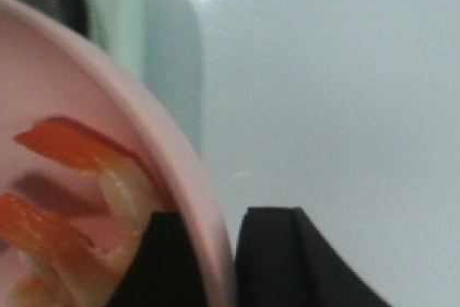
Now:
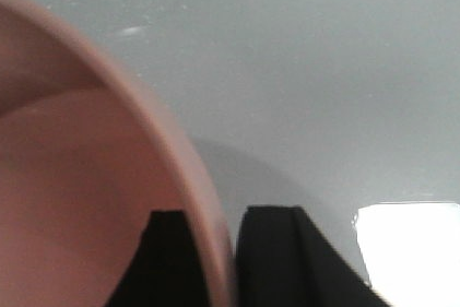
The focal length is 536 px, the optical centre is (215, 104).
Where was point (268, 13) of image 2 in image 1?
[390, 218]
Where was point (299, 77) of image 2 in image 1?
[411, 269]
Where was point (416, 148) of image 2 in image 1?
out of view
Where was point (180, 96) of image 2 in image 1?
hidden
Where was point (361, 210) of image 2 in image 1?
out of view
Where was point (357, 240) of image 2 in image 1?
out of view
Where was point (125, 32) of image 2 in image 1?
hidden
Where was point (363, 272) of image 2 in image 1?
out of view
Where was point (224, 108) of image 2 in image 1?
hidden
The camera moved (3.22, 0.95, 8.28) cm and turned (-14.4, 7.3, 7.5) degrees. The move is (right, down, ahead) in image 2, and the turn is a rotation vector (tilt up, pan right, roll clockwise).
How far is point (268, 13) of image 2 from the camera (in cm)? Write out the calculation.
Match in image 1: (390, 218)
Lens distortion: small
Without the rotation = (390, 218) rotated by (14.4, -7.3, -7.5) degrees = (319, 62)
Parallax in x = 319 − 268 = 51 px
Pixels from centre = 319 − 215 = 104 px
Depth = (focal length × move right − pixels from centre × move ahead) ÷ parallax = (536 × 3.22 − 104 × 8.28) ÷ 51 = (1725.92 − 861.12) ÷ 51 = 864.8 ÷ 51 = 17.0 cm
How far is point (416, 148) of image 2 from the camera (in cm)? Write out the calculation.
Match in image 1: out of view, so can't triangulate
Depth by eye ≈ 18.0 cm
